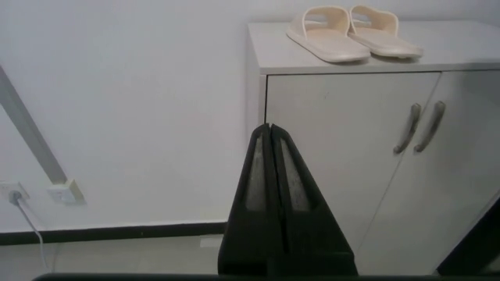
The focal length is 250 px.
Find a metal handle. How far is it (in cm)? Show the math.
Pixel: (440, 106)
Opposite edges: (418, 152), (443, 102)
Span in pixels = sqrt((443 - 418)**2 + (152 - 102)**2) = 56 px
Real span ~ 10.1 cm
Depth = focal length * real span / span in pixels = 250 * 10.1 / 56 = 45.1 cm
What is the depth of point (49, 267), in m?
0.92
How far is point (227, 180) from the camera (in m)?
0.89
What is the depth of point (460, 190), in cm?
56.4
